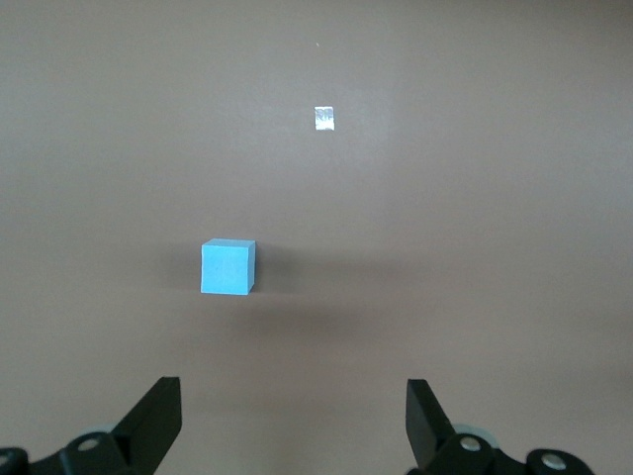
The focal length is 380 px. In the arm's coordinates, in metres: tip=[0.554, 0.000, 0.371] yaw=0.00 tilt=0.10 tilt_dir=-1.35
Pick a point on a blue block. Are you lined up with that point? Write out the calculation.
Blue block: at (227, 267)
Going straight down, the gripper lands at: (306, 237)
Offset right in the picture ≈ -0.097 m
Offset up in the picture ≈ -0.025 m
Picture right, in the arm's axes = (cos(yaw), sin(yaw)) = (cos(0.00), sin(0.00)) = (1.000, 0.000)
Picture up, in the arm's axes = (-sin(yaw), cos(yaw)) = (0.000, 1.000)
Move = offset right × picture right + offset up × picture up = -0.097 × (1.000, 0.000) + (-0.025) × (0.000, 1.000) = (-0.097, -0.025) m
Target = tip + move = (0.554, 0.000) + (-0.097, -0.025) = (0.457, -0.025) m
Distance to move = √((-0.097)² + (-0.025)²) = 0.100 m
Lined up (within 0.02 m)? 0.100 ≥ 0.02, so no
